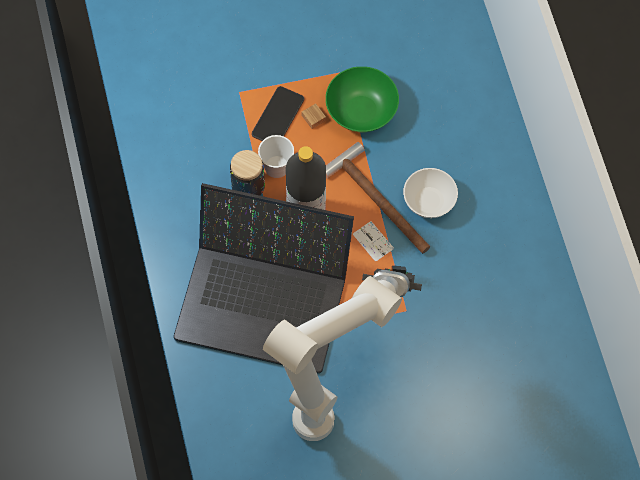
Quick one: depth of the block at (313, 116) (cm)? Leave out the unit. 395
What's the camera depth reading for the hammer at (374, 193) (cm)? Leave out the unit. 386
How far does the bowl at (430, 192) lie from the point of view of this shot (cm)? Leave out the unit. 389
What's the distance from my viewpoint to the bottle at (306, 179) (cm)? Leave out the unit. 363
